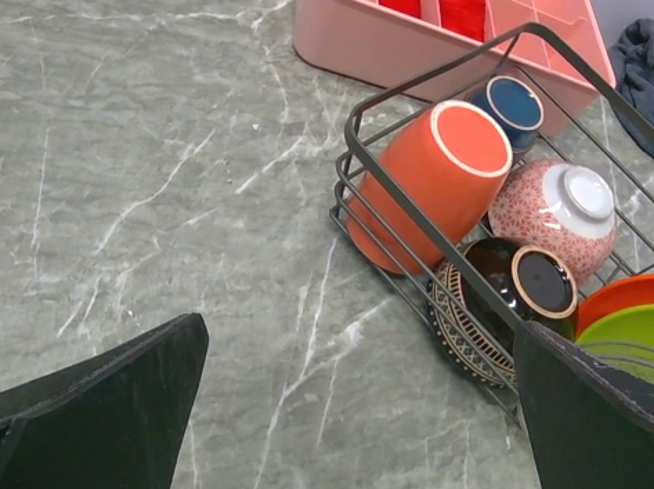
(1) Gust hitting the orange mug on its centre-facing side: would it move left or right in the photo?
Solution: Right.
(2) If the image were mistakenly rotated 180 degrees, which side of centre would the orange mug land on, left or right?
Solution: Left.
